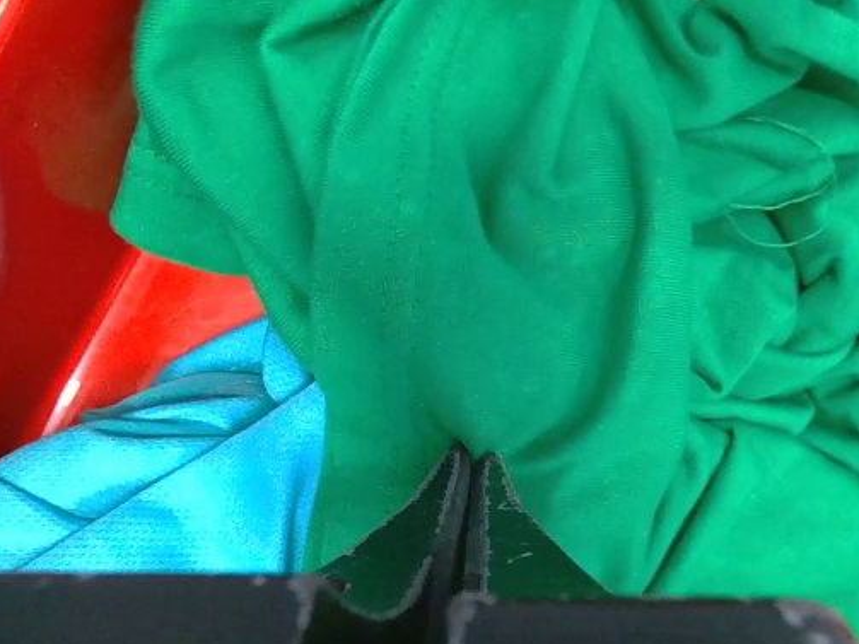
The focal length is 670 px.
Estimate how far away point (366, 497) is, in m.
0.141
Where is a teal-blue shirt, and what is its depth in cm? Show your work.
Pixel: (147, 467)
Edges: (22, 448), (317, 447)
Apparent span = sqrt((317 - 22)^2 + (448 - 447)^2) = 295 px
Real span: about 6.7 cm
Distance = focal length * real span / apparent span = 670 * 6.7 / 295 = 15.2 cm
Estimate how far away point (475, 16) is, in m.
0.126
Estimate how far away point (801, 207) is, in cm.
15.3
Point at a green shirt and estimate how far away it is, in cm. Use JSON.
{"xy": [523, 262], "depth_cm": 13.3}
